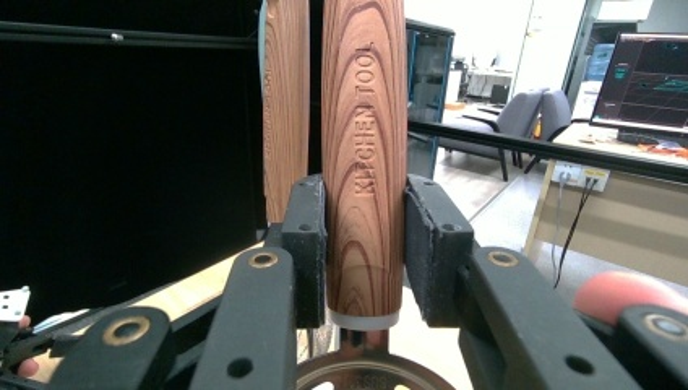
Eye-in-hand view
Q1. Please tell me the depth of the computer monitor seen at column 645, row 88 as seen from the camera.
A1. 52.2 inches

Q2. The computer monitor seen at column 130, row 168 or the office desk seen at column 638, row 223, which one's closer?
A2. the computer monitor

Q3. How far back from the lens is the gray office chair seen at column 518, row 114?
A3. 117.8 inches

